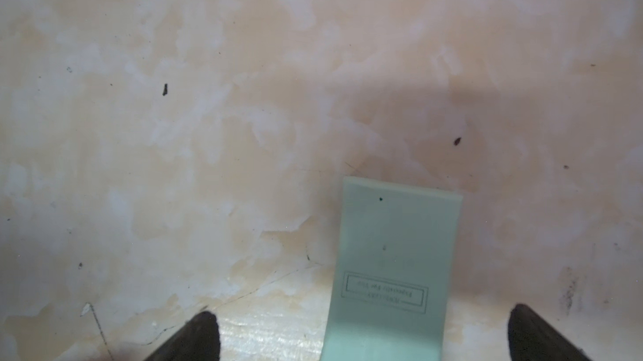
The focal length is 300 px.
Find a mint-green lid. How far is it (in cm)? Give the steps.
Location: (391, 283)
Opposite edges: (333, 282), (446, 297)
Size in the image = sqrt((446 - 333)^2 + (297 - 282)^2) = 114 px
Real size ≈ 4.7 cm
Distance = focal length * real size / size in the image = 300 * 4.7 / 114 = 12.4 cm
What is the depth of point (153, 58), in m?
0.162
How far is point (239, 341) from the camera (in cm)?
14.8
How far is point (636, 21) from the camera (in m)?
0.137
